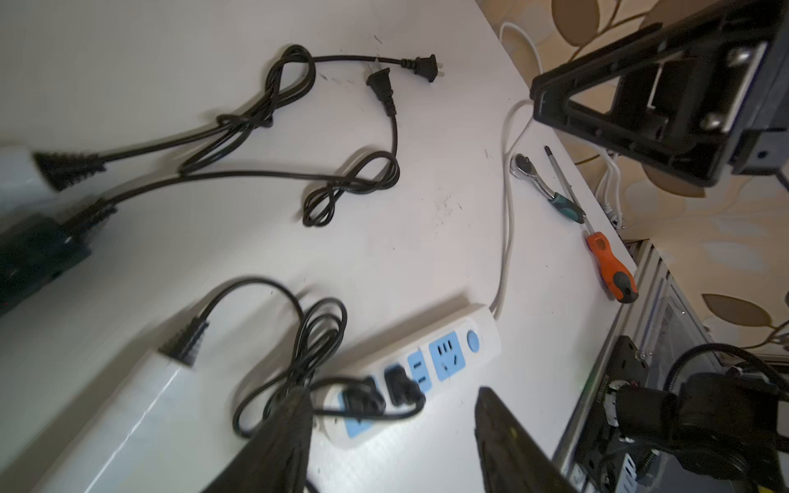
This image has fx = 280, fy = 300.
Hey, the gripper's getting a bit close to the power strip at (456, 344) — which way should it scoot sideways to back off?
left
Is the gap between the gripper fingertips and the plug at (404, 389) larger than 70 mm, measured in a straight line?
Yes.
